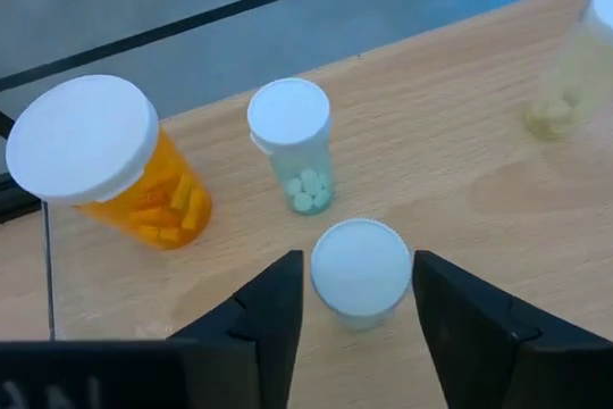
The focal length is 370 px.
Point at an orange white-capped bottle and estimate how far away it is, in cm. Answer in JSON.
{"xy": [94, 158], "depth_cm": 11.0}
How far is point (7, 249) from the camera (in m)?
0.221
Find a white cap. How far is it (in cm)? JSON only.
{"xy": [84, 134], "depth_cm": 11.3}
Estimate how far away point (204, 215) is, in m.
0.168
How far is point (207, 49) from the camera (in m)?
1.530
